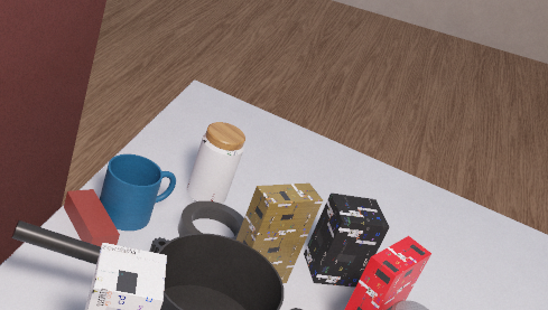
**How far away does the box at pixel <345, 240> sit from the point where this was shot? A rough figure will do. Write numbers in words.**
One thousand one hundred seventeen millimetres

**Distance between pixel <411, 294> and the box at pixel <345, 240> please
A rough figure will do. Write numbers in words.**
One hundred seventy-nine millimetres

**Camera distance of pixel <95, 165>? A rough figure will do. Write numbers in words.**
Two thousand three hundred fifty-eight millimetres

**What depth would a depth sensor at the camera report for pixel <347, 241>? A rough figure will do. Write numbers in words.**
One thousand one hundred nineteen millimetres

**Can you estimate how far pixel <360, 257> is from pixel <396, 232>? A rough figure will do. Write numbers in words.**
Two hundred twenty-three millimetres

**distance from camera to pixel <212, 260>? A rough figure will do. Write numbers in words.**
One thousand forty-four millimetres

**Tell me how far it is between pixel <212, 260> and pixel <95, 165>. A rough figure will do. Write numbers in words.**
One thousand three hundred ninety-seven millimetres

